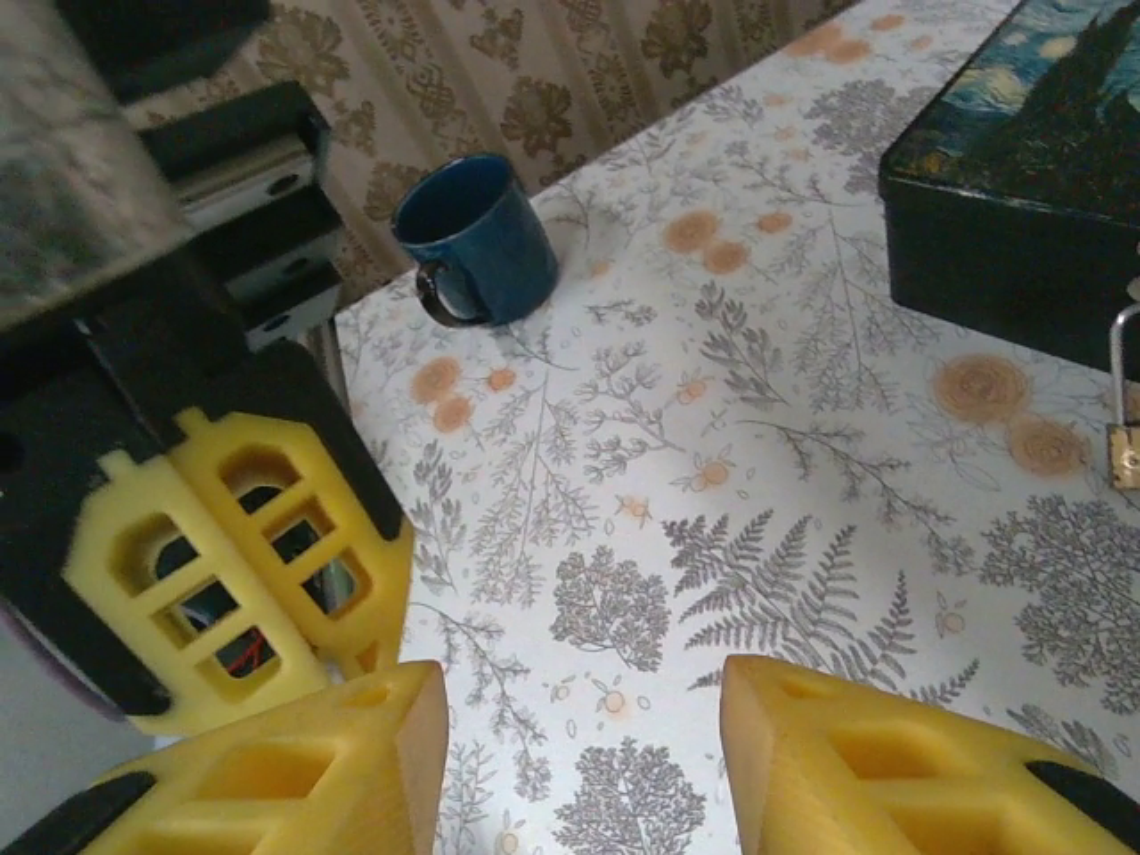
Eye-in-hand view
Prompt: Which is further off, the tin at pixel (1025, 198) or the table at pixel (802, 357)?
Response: the table

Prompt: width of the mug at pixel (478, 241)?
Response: 8.7 cm

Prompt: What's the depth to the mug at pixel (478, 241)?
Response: 42.6 cm

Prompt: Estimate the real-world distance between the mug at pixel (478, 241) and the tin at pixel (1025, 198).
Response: 28.4 cm

